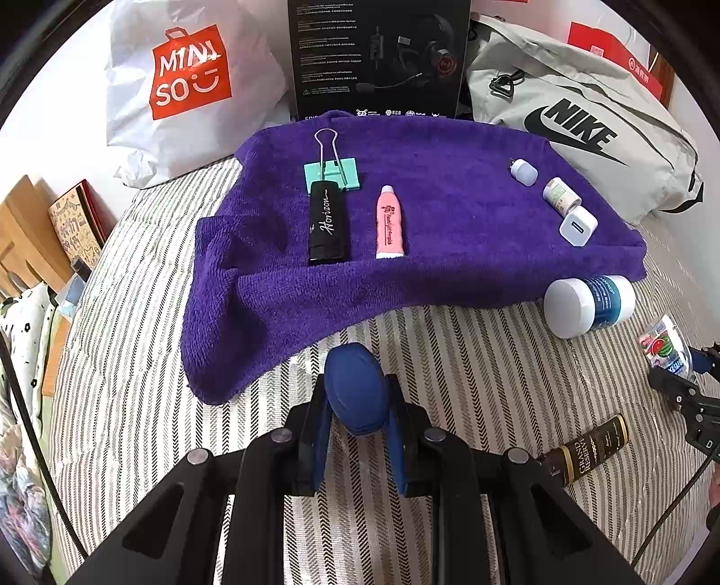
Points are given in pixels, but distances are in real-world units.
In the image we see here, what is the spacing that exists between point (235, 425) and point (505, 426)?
0.444 ft

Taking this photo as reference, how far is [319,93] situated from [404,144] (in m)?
0.130

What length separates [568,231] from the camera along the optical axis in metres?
0.178

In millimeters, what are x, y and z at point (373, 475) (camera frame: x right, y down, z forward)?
(8, 73, 108)

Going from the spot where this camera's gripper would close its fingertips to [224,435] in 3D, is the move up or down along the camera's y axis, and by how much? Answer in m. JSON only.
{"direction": "down", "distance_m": 0.027}

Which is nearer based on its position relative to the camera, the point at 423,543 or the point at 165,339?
the point at 423,543

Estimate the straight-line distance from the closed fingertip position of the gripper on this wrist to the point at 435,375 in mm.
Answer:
40

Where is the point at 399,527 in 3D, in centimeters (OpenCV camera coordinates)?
(1.9, 9.5, 9.4)

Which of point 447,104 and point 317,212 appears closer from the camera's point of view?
point 317,212

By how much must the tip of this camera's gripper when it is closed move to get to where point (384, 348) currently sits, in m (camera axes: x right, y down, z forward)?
(0.015, -0.017, 0.011)

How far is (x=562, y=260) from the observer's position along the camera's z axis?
129mm

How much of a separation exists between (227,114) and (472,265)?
272mm

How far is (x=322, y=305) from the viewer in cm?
13.2

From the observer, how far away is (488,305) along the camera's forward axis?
150 mm

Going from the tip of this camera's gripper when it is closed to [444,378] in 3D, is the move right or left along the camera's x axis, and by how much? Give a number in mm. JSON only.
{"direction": "right", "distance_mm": 45}

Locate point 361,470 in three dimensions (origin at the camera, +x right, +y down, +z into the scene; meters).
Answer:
(0.002, 0.070, 0.110)

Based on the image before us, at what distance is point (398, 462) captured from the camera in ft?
0.247

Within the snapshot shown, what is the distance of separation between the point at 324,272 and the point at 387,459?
0.291 ft

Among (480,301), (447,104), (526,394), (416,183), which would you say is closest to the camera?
(526,394)

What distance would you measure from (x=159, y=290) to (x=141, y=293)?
2.0 cm

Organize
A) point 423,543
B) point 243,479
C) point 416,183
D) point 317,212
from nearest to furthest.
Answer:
point 243,479, point 423,543, point 317,212, point 416,183

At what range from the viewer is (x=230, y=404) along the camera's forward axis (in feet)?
0.414

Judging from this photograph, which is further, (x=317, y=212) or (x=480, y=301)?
(x=317, y=212)

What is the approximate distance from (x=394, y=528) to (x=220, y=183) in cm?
31.0

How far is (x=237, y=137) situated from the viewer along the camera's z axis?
0.792 ft

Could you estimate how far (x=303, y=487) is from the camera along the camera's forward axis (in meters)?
0.067

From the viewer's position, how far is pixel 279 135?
0.725ft
